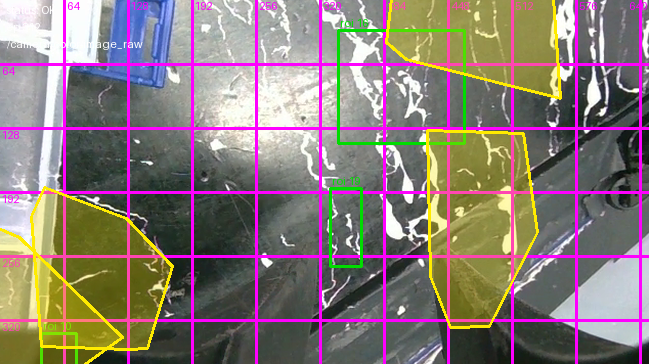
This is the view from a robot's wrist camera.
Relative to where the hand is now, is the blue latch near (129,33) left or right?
Left, that's it.
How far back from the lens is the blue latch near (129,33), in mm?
Roughly 125 mm from the viewpoint.
